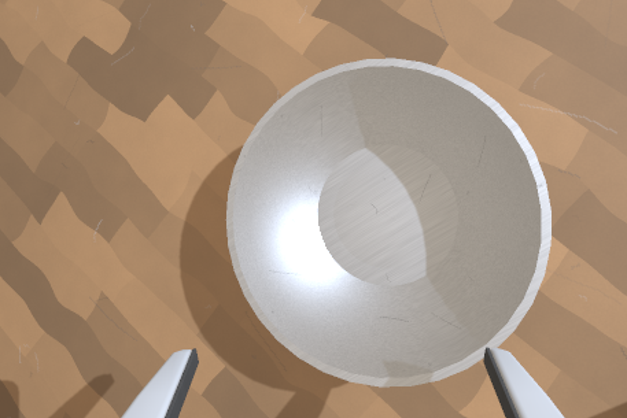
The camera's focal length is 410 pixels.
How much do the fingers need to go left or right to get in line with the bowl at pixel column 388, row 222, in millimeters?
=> Right: 22 mm
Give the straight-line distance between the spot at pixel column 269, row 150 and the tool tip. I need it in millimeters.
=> 87 mm
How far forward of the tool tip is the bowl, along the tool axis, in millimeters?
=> 70 mm
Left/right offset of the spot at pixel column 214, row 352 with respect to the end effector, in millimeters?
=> Left: 61 mm
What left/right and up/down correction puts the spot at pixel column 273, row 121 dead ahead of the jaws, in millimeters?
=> Left: 27 mm and up: 50 mm
